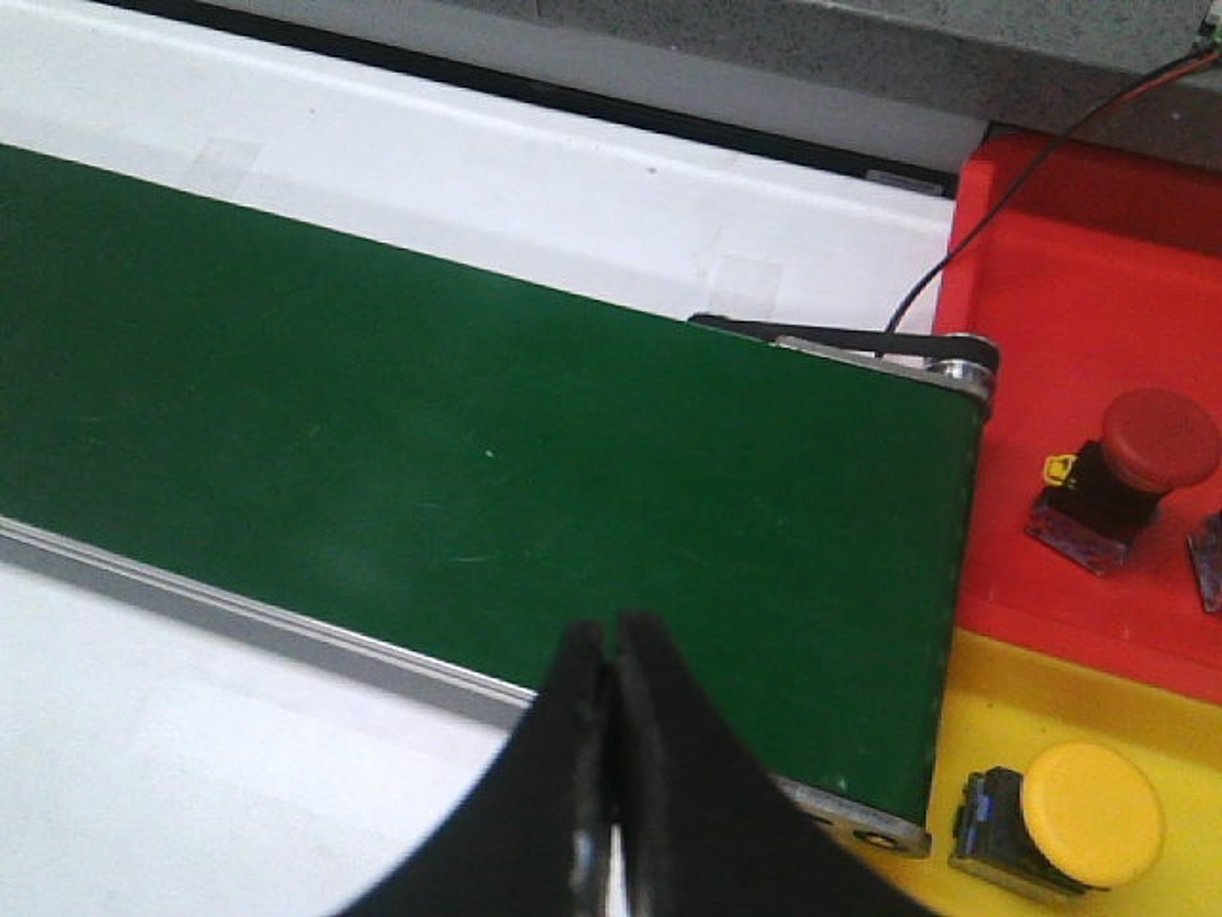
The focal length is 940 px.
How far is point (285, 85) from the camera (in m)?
0.518
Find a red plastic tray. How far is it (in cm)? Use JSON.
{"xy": [1093, 277], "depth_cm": 44.2}
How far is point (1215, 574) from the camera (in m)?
0.355
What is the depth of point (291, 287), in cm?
36.1
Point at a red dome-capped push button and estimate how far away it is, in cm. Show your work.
Pixel: (1159, 440)
Edges: (1161, 388), (1161, 491)
Apparent size = 491 - 388 = 103 px
Actual size ~ 3.6 cm
Depth = focal length * actual size / apparent size = 940 * 3.6 / 103 = 32.9 cm
